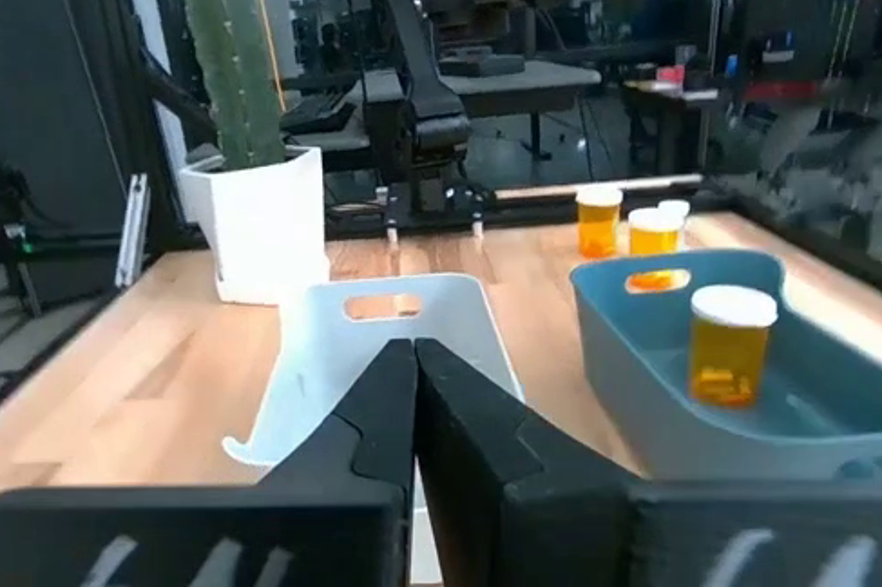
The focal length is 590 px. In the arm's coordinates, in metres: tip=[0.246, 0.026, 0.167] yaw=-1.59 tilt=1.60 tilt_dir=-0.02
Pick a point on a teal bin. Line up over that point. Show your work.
Teal bin: at (824, 394)
Going straight down, the gripper lands: below the image
Gap right in the image ~ 0.253 m
Gap up in the image ~ 0.210 m
Image right, in the arm's axes = (cos(yaw), sin(yaw)) = (cos(-1.59), sin(-1.59)) = (-0.019, -1.000)
Image up, in the arm's axes = (-sin(yaw), cos(yaw)) = (1.000, -0.019)
Move = gap right * image right + gap up * image up = 0.253 * (-0.019, -1.000) + 0.210 * (1.000, -0.019) = (0.205, -0.257) m
Goal = tip + move = (0.246, 0.026) + (0.205, -0.257) = (0.451, -0.231) m
Length of the move = sqrt(0.205**2 + (-0.257)**2) = 0.329 m
Lined up already (within 0.02 m)? 0.329 >= 0.02, so no
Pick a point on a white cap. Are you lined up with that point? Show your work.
White cap: at (727, 305)
Going straight down, the gripper lands: below the image
Gap right in the image ~ 0.203 m
Gap up in the image ~ 0.235 m
Image right, in the arm's axes = (cos(yaw), sin(yaw)) = (cos(-1.59), sin(-1.59)) = (-0.019, -1.000)
Image up, in the arm's axes = (-sin(yaw), cos(yaw)) = (1.000, -0.019)
Move = gap right * image right + gap up * image up = 0.203 * (-0.019, -1.000) + 0.235 * (1.000, -0.019) = (0.231, -0.207) m
Goal = tip + move = (0.246, 0.026) + (0.231, -0.207) = (0.477, -0.181) m
Length of the move = sqrt(0.231**2 + (-0.207)**2) = 0.310 m
Lined up (within 0.02 m)? 0.310 >= 0.02, so no
